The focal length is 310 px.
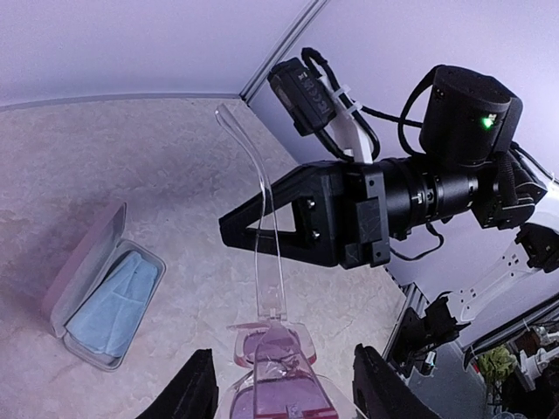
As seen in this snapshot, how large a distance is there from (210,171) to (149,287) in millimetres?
277

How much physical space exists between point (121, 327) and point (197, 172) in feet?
1.050

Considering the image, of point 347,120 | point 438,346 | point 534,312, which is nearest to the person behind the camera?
point 347,120

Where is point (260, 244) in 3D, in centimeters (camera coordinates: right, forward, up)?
(-1.3, 20.9, -2.4)

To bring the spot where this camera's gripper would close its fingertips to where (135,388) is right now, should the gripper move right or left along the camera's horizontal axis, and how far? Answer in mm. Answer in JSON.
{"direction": "left", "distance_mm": 156}

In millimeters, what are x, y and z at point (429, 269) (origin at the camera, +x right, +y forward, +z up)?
(403, 761, -160)

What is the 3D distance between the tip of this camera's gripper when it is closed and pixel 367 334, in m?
0.518

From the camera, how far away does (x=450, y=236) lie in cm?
70.8

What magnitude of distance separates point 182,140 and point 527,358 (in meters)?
1.589

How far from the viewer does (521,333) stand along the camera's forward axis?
24.44 inches

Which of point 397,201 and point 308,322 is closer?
point 397,201

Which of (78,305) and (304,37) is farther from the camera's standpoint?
(304,37)

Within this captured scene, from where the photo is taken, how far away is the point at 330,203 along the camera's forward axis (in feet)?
0.644

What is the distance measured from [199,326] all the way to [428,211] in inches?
11.85

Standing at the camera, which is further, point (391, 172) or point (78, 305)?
point (78, 305)

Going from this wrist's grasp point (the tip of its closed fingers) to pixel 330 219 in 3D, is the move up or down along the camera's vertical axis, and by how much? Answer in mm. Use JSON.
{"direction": "up", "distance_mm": 45}

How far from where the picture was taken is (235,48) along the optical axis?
696 millimetres

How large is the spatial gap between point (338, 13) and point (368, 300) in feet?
2.371

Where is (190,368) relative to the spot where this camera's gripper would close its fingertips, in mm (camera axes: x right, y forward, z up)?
(-27, -16, 5)

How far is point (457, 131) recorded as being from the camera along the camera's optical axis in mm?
183

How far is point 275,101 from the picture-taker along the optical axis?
0.858m

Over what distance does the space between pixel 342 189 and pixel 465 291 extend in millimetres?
488

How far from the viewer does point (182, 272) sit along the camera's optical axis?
0.402 metres

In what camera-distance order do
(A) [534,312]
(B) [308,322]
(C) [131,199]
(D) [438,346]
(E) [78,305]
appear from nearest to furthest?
(E) [78,305] < (C) [131,199] < (B) [308,322] < (D) [438,346] < (A) [534,312]

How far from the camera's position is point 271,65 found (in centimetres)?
82.7

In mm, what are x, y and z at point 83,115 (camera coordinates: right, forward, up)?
(-343, 444, 164)

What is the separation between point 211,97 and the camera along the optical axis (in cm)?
77.6
